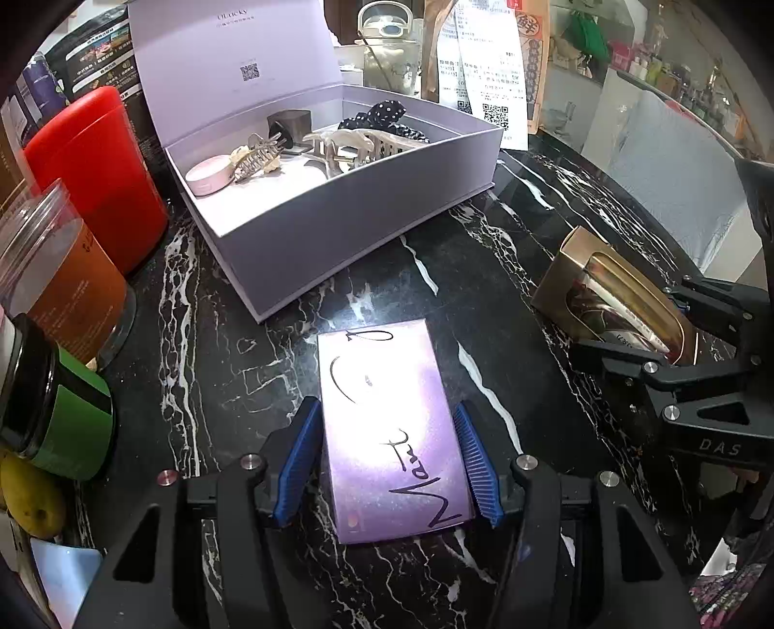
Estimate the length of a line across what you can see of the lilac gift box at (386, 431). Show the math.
Real size ~ 4.8 cm
Endpoints: (325, 440), (452, 422)
Size in the image = sqrt((452 - 325)**2 + (440 - 422)**2) = 128 px
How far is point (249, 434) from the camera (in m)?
0.118
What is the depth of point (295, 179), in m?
0.225
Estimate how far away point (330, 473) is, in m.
0.097
